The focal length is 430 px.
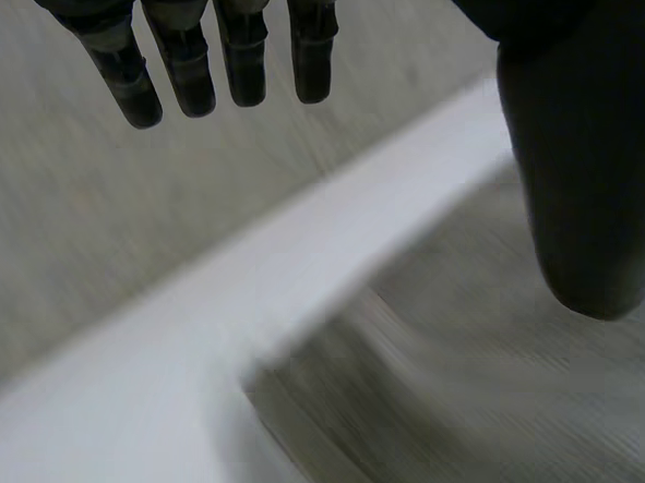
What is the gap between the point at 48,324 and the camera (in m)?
0.552

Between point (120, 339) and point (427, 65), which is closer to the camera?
point (120, 339)

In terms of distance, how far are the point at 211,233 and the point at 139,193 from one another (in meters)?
0.110

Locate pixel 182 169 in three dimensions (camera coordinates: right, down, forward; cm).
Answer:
(-19.0, -9.8, 58.4)

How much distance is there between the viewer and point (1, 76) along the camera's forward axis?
1.583ft

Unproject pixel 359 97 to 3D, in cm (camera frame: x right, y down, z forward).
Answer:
(5.9, -22.8, 67.4)

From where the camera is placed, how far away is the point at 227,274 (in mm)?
514

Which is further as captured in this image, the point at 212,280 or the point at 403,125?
the point at 403,125

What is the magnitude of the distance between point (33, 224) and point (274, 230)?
29.5cm

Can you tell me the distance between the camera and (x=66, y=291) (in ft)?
1.814

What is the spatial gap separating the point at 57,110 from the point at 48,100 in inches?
0.53

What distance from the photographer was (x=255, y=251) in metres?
0.537

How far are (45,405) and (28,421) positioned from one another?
1.9 centimetres

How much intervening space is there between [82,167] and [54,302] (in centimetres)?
17.8

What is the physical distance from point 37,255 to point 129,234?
108mm

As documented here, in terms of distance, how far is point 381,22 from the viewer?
66.4 cm

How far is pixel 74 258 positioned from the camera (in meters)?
0.550

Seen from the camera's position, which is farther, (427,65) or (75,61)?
(427,65)

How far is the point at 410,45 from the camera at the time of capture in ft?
2.280

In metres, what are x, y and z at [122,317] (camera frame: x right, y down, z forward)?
(-0.256, 0.098, 0.550)

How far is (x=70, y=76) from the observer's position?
1.671 ft
